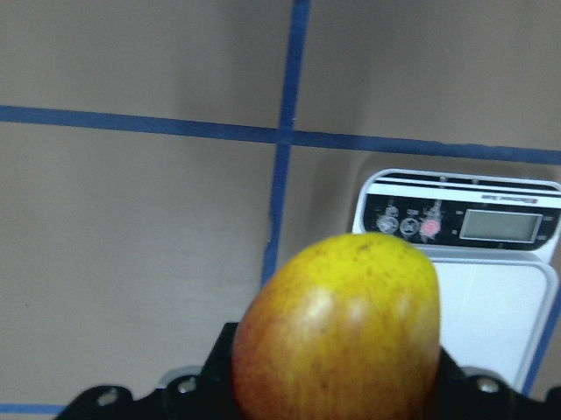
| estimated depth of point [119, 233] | 29.0 cm |
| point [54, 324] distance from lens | 31.1 cm |
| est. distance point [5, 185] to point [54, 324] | 11.2 cm |
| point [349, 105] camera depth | 27.4 cm |
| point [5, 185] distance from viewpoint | 27.1 cm |
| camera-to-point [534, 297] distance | 30.1 cm |
